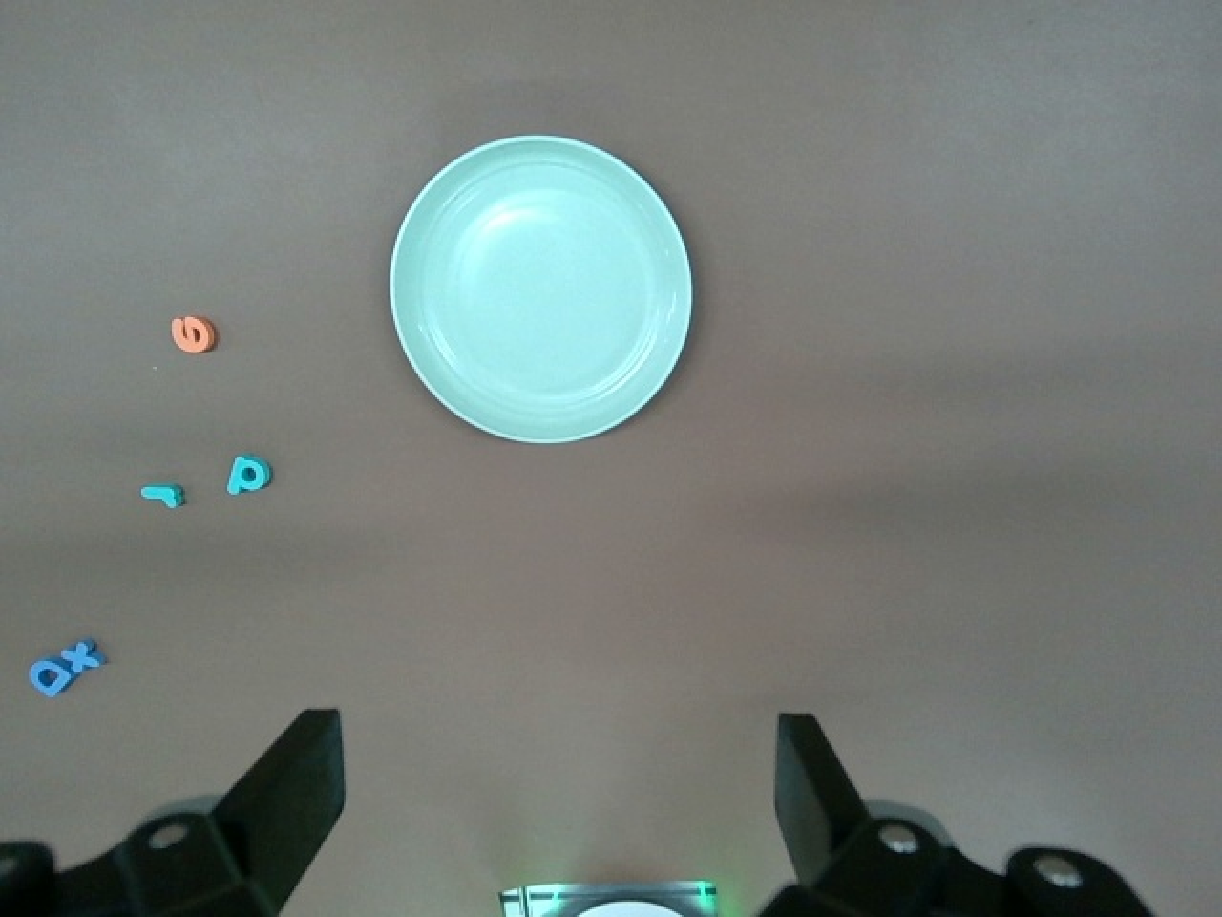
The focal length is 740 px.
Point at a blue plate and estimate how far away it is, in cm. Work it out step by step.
Pixel: (541, 272)
Opposite edges: (540, 136), (540, 442)
Size in the image = 442 - 136 = 306 px
True size ≈ 19.9 cm
Distance = focal length * true size / size in the image = 740 * 19.9 / 306 = 48.1 cm
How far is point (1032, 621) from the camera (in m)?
0.579
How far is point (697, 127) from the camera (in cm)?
47.5
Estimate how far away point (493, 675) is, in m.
0.603
